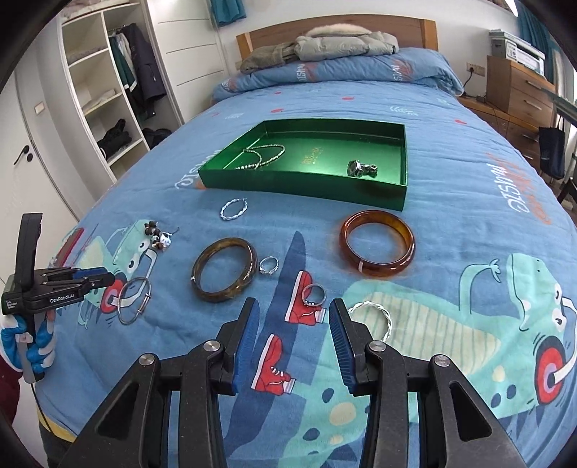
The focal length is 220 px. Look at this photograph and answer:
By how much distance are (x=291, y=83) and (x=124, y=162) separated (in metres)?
1.30

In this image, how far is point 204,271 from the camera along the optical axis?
226mm

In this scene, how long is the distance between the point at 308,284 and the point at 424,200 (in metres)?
0.18

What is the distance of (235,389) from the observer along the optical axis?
0.07m

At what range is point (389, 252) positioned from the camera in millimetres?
197

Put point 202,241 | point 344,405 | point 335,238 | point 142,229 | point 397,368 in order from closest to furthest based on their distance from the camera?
point 397,368 < point 344,405 < point 335,238 < point 202,241 < point 142,229

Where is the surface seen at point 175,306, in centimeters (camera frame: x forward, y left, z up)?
(20.6, 12.6, -6.5)

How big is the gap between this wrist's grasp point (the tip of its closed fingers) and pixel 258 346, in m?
0.06

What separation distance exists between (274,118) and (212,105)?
111.2 centimetres

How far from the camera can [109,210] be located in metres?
0.43

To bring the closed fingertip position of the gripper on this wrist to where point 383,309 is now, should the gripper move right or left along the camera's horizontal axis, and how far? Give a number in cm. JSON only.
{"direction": "right", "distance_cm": 7.1}

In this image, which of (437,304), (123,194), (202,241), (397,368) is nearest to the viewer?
(397,368)

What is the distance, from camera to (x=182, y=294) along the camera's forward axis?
8.46 inches

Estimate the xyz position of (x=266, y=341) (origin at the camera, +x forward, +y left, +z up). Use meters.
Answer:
(0.167, 0.022, -0.077)

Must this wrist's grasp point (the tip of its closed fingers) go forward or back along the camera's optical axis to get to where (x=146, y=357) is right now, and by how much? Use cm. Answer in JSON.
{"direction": "back", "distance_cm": 6.7}

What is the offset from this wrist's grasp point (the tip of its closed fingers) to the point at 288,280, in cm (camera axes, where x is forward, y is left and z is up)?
(7.0, 0.6, 0.5)

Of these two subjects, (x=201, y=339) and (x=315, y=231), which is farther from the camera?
(x=315, y=231)

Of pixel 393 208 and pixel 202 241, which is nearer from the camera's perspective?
pixel 393 208

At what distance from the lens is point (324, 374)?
14.3 centimetres

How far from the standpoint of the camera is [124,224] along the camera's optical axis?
1.151 feet

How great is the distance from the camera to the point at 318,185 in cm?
25.1

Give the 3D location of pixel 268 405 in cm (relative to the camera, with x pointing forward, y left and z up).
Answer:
(13.3, 1.9, -11.8)

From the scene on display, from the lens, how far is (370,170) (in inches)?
10.97

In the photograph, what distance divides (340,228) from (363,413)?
0.17 m

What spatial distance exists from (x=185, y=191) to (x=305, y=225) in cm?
24.3

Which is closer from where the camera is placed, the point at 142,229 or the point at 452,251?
the point at 452,251

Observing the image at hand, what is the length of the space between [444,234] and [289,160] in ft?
0.84
